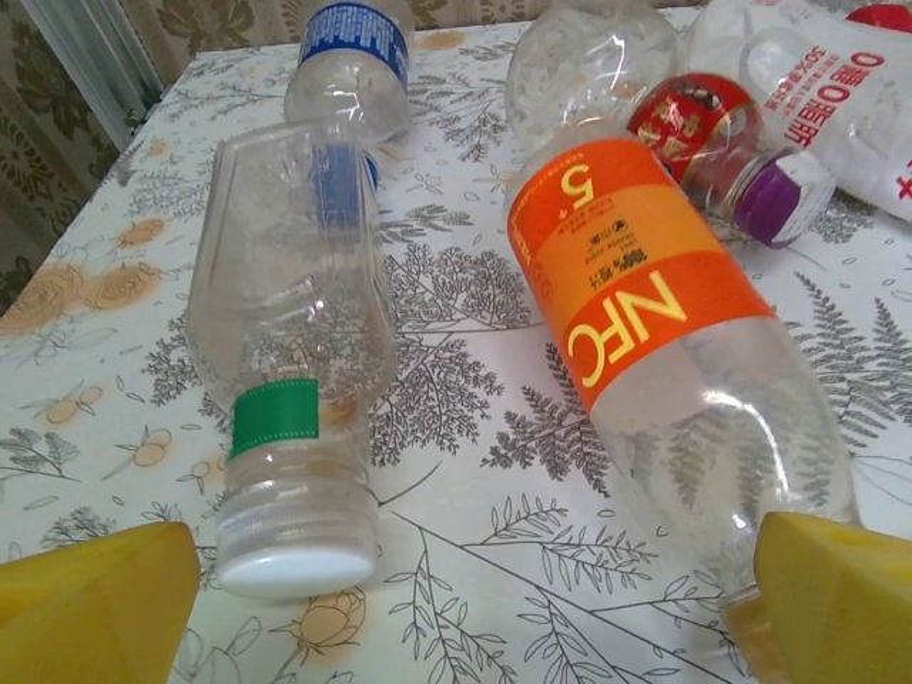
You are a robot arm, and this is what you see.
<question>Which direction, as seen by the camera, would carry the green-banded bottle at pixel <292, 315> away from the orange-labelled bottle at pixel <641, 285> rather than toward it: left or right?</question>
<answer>left</answer>
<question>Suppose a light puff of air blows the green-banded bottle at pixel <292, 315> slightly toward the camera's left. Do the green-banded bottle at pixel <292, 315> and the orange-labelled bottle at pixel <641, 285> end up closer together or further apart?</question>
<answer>further apart</answer>
